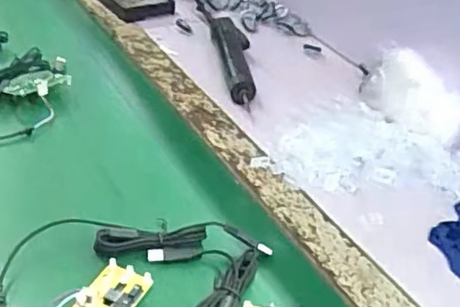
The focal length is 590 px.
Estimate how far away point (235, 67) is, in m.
0.792
